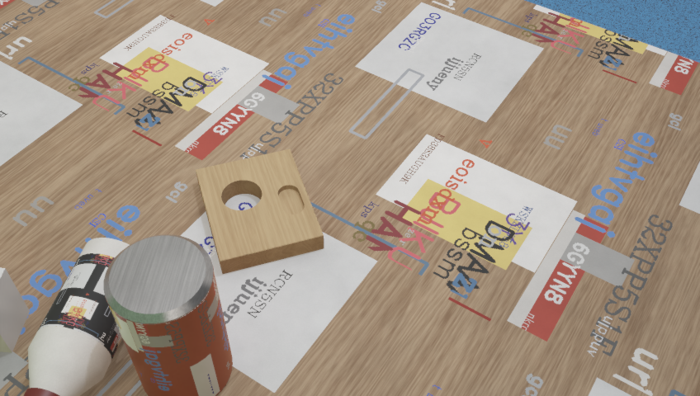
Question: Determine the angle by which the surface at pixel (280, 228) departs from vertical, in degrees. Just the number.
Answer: 90

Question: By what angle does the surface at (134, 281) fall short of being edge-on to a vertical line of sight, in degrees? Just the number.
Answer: 90

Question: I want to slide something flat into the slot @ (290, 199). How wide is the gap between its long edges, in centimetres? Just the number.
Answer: 2

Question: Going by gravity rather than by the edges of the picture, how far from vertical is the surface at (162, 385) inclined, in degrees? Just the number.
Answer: 0

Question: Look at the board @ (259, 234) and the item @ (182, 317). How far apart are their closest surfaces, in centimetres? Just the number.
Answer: 5

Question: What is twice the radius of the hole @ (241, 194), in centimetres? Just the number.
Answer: 3

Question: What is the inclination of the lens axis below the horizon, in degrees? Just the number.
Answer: 49

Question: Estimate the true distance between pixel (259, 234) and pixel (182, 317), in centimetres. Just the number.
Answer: 17

